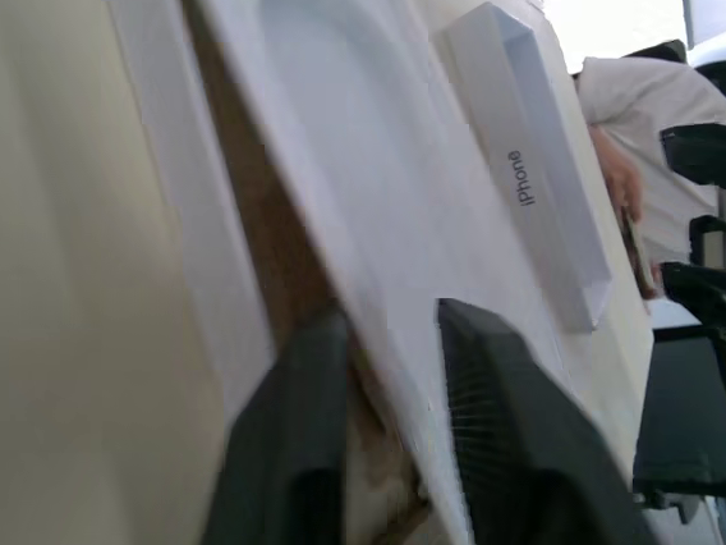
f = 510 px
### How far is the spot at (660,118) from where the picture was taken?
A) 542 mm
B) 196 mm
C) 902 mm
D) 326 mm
C

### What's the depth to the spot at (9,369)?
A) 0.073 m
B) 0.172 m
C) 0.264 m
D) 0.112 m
A

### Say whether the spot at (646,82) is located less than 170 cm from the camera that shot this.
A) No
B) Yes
B

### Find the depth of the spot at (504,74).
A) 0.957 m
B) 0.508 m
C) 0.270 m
C

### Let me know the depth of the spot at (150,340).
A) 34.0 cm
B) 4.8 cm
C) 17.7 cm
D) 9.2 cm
D

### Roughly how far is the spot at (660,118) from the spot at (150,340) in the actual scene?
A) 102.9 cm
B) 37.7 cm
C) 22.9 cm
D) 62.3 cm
A

